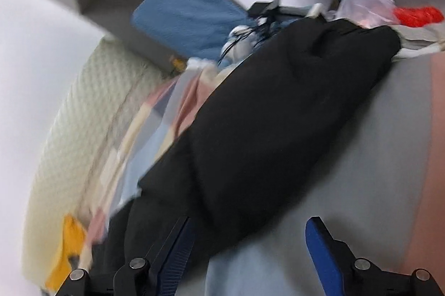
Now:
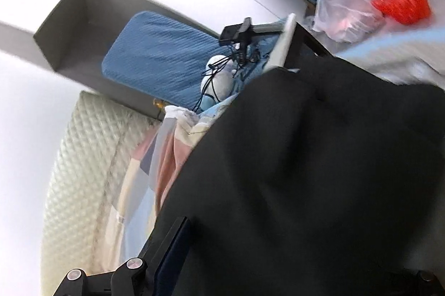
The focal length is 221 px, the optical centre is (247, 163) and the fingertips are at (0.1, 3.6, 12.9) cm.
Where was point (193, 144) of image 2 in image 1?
[217, 83]
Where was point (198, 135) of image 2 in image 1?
[223, 77]
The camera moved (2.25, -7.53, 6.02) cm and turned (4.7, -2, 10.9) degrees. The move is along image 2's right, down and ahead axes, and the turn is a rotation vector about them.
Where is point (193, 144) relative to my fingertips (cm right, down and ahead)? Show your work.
Match in image 1: (217, 83)
Lens distortion: too large to triangulate
Estimated depth ≈ 37.0 cm
Right of the camera ≈ -9.3 cm
Down from the camera ≈ -3.1 cm
Offset = (right, down, depth) − fingertips = (-9.3, -3.1, 37.0) − (0.1, 3.6, 12.9) = (-9.4, -6.7, 24.1) cm
Would the fingertips close on that exact spot? no
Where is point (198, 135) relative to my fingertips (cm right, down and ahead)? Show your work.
Match in image 1: (223, 77)
Lens distortion: too large to triangulate
Estimated depth ≈ 36.5 cm
Right of the camera ≈ -8.3 cm
Down from the camera ≈ -4.6 cm
Offset = (right, down, depth) − fingertips = (-8.3, -4.6, 36.5) − (0.1, 3.6, 12.9) = (-8.4, -8.2, 23.6) cm
Would the fingertips close on that exact spot? no
